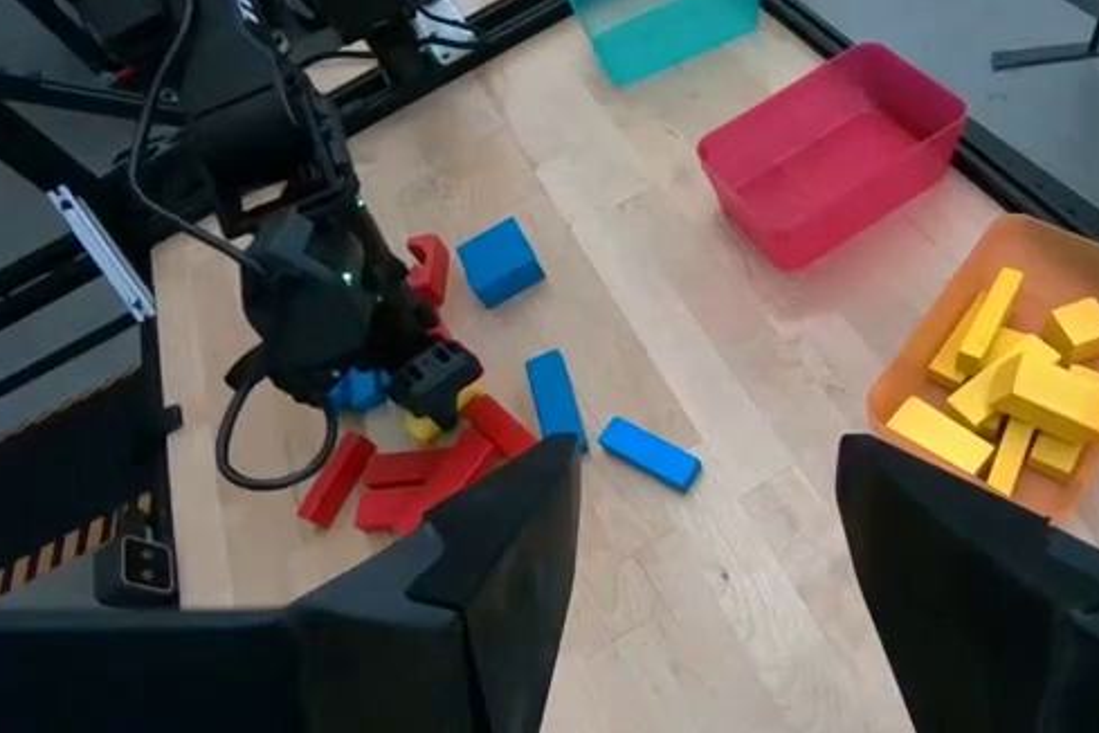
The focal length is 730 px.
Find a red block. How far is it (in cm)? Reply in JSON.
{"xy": [340, 475], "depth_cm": 57.4}
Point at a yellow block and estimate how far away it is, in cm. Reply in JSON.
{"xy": [924, 423], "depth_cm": 45.8}
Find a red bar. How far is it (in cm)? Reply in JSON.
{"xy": [394, 466], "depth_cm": 57.1}
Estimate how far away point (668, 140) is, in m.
0.704
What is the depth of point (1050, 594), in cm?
6.2
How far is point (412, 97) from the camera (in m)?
0.840
